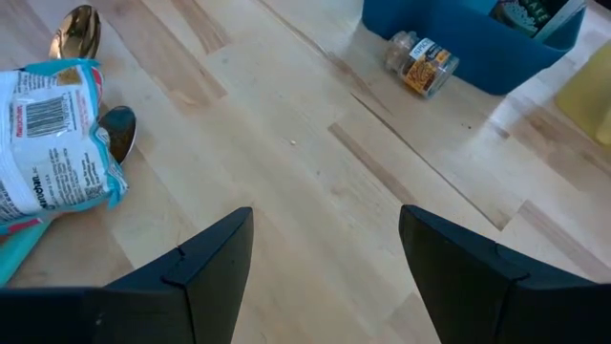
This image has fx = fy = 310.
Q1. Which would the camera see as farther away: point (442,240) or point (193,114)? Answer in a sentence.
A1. In terms of distance to the camera, between point (442,240) and point (193,114) the larger belongs to point (193,114).

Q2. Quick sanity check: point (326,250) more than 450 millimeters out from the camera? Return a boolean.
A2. False

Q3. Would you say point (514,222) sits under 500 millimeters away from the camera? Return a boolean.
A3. True

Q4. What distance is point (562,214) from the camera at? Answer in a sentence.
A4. The z-distance from the camera to point (562,214) is 255 millimeters.

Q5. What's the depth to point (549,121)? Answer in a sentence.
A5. The z-distance from the camera to point (549,121) is 298 millimeters.

